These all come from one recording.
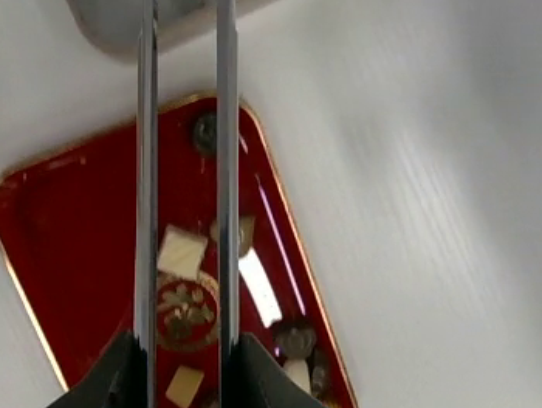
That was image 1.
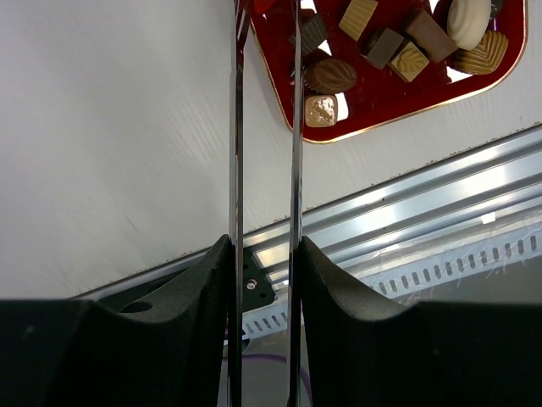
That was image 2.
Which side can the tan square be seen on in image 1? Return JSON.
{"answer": "left"}
